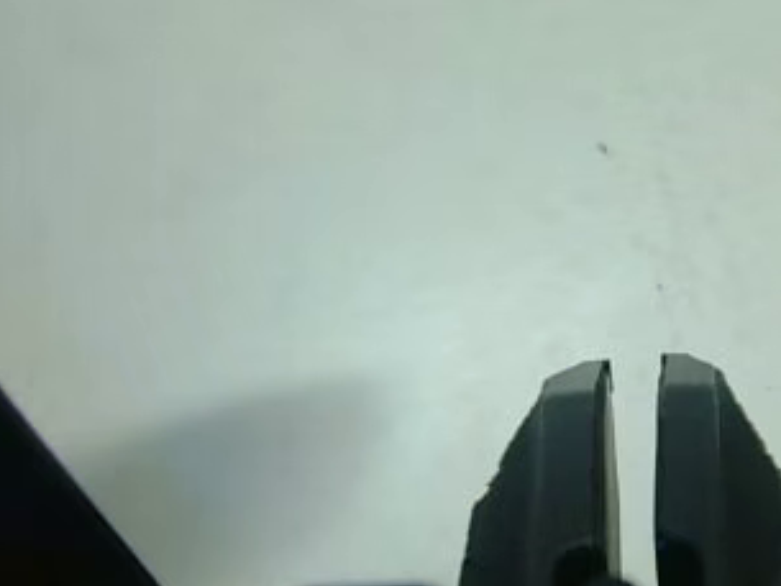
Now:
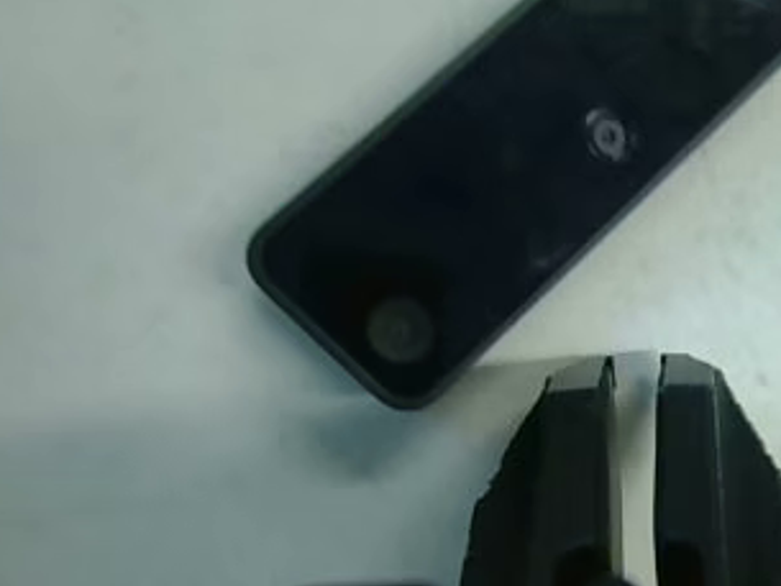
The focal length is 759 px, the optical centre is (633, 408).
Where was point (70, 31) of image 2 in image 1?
out of view
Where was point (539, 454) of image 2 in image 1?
on the gripper
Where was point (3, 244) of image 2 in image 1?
out of view
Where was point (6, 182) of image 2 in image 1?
out of view
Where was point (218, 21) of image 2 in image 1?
out of view
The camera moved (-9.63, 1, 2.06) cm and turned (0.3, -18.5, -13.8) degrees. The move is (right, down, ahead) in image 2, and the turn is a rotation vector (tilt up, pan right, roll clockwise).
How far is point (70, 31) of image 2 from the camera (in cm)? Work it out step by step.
In image 1: out of view, so can't triangulate
Depth ~ 9.3 cm
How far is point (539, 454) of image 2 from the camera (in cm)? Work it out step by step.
In image 1: it moves with the camera, so can't triangulate
Depth ~ 9.0 cm
